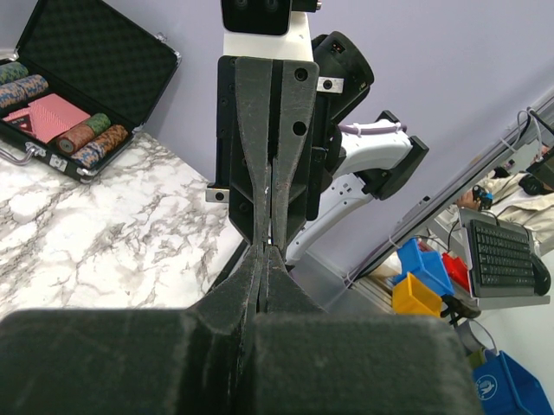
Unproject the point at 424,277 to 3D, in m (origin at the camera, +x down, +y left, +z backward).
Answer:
(0.208, -0.455, -1.058)

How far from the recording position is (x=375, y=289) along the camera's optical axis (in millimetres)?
1023

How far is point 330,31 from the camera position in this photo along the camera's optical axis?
706 mm

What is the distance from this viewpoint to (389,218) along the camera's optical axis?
869mm

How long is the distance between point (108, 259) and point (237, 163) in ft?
1.547

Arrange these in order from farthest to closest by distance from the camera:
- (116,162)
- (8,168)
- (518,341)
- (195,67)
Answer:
1. (518,341)
2. (195,67)
3. (116,162)
4. (8,168)

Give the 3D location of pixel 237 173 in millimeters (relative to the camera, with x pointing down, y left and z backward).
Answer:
(-24, 26, -211)

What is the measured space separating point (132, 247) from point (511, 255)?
2.572 feet

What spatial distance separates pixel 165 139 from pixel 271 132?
812mm

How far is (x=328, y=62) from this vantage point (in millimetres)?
274

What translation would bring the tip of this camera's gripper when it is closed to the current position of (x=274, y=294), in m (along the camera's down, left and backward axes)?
(0.004, -0.005, 0.058)

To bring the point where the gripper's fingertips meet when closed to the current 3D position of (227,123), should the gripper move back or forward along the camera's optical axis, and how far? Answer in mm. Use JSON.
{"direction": "forward", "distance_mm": 64}

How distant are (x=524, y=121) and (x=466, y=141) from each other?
111 mm

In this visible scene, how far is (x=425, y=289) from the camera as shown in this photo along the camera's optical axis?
3.443 feet

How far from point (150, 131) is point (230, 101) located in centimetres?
81.0

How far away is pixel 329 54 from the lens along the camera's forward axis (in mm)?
274

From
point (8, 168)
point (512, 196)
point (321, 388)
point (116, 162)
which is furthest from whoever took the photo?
point (512, 196)

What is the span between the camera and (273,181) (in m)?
0.177

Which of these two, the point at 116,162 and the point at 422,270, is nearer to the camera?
the point at 116,162

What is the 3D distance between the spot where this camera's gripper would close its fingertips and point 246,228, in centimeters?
5.8

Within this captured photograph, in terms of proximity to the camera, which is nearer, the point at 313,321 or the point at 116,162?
the point at 313,321

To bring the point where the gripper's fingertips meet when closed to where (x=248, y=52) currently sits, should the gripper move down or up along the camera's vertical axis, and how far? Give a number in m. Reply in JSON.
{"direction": "up", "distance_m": 0.120}

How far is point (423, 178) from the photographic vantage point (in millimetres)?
805

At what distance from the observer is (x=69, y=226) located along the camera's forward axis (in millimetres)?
581

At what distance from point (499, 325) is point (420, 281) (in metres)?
2.115

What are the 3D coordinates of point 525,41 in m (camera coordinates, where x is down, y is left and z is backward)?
(-0.324, -0.470, -0.640)
